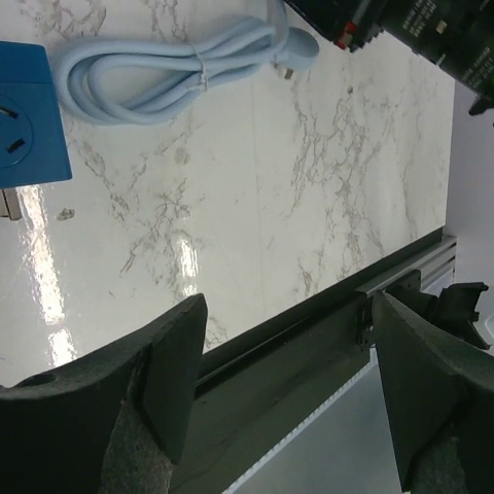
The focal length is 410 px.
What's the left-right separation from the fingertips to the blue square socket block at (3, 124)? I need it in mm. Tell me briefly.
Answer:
For the blue square socket block at (3, 124): 117 millimetres left.
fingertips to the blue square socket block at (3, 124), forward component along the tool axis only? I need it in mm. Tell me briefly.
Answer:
I'd say 64 millimetres.
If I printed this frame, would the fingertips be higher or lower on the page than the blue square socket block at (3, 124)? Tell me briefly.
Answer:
In the frame, the fingertips appear lower than the blue square socket block at (3, 124).
